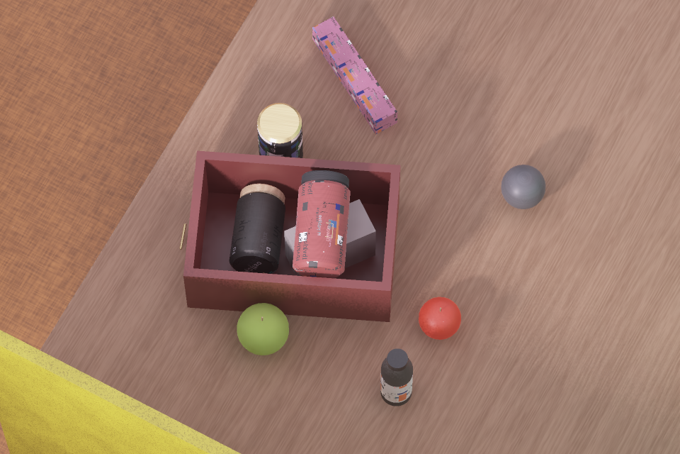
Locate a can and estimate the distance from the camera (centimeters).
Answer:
(280,131), 449.4 centimeters

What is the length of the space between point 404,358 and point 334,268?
169 millimetres

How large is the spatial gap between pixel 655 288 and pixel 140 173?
1379 millimetres

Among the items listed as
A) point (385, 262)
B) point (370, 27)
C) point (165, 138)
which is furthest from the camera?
point (165, 138)

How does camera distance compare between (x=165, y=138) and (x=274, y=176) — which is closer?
(x=274, y=176)

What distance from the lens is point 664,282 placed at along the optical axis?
4.527 meters

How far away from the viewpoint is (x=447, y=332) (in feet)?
14.607

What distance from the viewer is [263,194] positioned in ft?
14.778

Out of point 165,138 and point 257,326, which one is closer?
point 257,326

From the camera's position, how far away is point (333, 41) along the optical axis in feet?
15.241

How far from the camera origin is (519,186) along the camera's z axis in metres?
4.521

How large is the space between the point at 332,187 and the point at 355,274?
0.584 ft

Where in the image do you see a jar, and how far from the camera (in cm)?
[321, 224], 439.2 cm

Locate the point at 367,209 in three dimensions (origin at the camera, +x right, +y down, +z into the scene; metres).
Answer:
(0.041, -0.026, 4.573)

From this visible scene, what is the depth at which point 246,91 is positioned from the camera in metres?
4.656

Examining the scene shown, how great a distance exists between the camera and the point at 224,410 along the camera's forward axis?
4.448 m

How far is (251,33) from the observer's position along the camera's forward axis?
469.6cm

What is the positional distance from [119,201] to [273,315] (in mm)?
1200

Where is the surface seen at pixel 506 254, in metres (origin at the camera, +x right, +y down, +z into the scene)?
(0.249, 0.041, 4.546)
